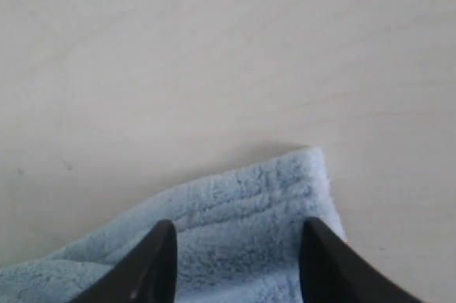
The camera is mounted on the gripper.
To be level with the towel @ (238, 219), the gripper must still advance 2.2 centimeters.
